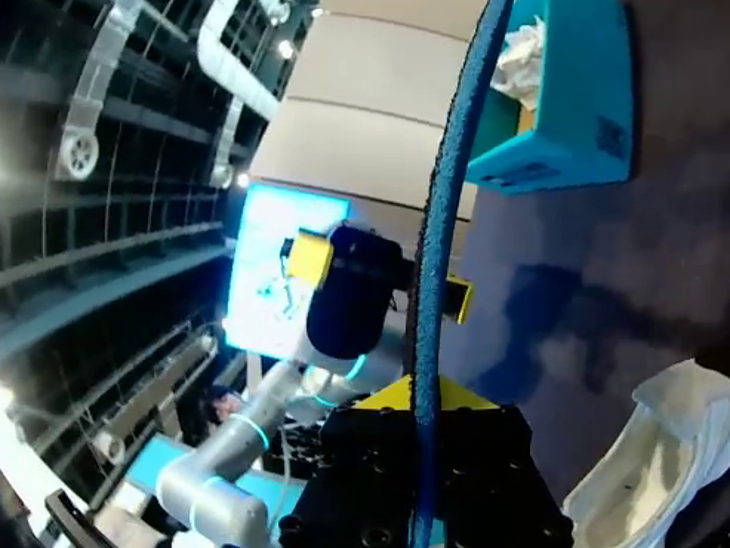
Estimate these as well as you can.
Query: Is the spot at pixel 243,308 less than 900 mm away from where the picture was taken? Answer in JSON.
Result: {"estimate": false}
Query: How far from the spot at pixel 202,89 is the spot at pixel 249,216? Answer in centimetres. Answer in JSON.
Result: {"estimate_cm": 440.2}
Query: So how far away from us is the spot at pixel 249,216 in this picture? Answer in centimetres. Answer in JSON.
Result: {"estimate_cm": 177.7}
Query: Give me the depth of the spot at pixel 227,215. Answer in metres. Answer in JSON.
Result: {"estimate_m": 6.172}
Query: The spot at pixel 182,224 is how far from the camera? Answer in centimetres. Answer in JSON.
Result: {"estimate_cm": 534.3}
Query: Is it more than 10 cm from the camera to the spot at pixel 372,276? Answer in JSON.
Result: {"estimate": true}
